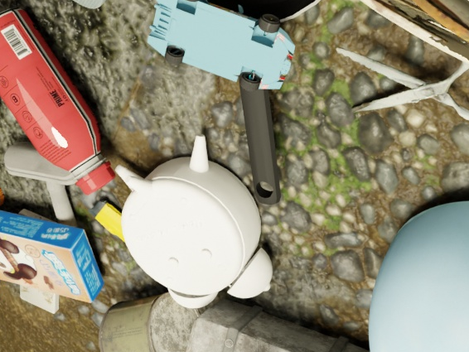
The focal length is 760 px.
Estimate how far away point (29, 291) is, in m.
0.879
